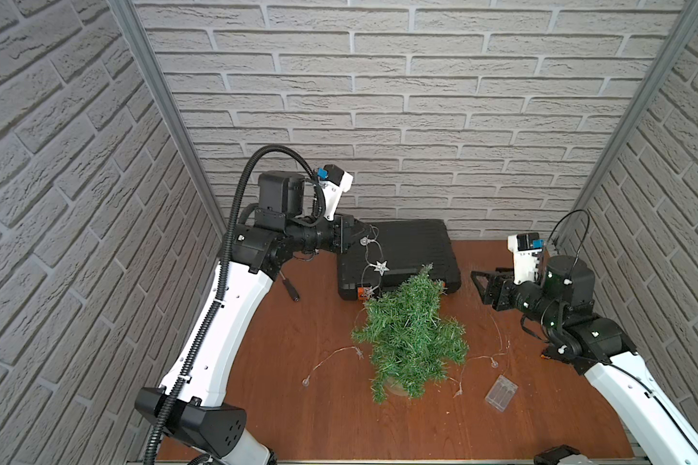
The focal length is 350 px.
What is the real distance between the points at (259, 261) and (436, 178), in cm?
76.6
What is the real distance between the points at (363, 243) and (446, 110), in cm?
46.3
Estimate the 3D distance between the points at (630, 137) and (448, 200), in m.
0.51
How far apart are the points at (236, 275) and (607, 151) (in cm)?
104.1
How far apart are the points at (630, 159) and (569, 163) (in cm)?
14.9
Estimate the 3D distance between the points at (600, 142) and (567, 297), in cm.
69.7
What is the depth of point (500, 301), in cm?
63.9
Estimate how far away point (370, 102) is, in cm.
90.2
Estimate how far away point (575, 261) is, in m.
0.50
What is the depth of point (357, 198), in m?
1.15
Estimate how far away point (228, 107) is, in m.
0.91
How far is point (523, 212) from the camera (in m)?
1.19
